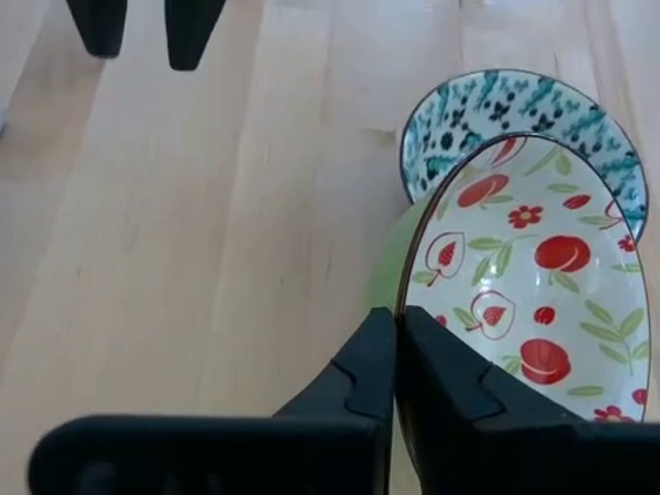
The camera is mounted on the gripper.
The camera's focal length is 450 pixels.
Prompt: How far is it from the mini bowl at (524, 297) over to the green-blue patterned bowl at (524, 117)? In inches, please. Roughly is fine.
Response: They're about 6in apart.

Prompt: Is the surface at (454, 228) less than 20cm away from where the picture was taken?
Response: Yes

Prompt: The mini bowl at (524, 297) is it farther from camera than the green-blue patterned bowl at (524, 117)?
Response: No

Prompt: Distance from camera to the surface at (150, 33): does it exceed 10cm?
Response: Yes

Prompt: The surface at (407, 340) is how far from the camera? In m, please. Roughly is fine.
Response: That's 0.09m.

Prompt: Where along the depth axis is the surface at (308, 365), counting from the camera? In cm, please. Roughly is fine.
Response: It's roughly 22cm from the lens.

